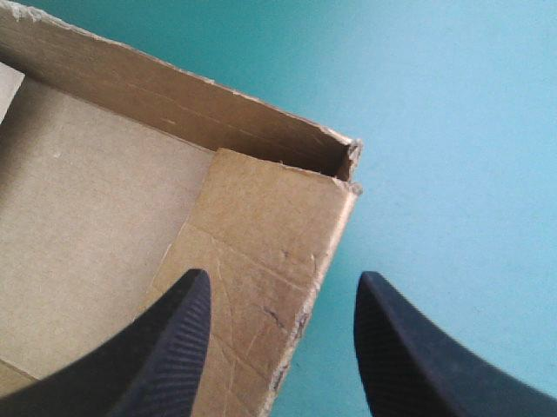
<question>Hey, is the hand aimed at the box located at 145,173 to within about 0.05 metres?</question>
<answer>Nope</answer>
